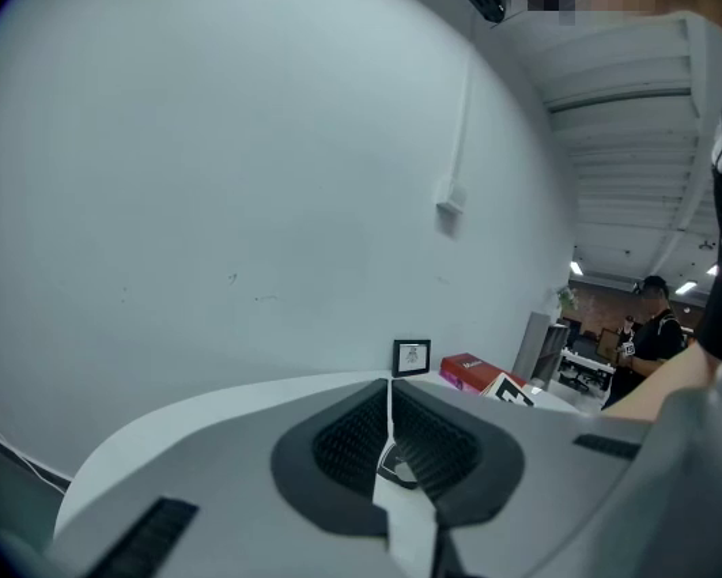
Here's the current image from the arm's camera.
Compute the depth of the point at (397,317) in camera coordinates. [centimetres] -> 59.8 cm
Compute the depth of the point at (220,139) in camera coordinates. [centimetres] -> 32.5 cm
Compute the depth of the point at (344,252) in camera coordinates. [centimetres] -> 49.3 cm
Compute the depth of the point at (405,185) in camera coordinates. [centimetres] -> 52.0 cm
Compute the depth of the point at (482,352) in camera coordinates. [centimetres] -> 85.9 cm
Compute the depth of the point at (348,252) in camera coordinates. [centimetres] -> 49.7 cm
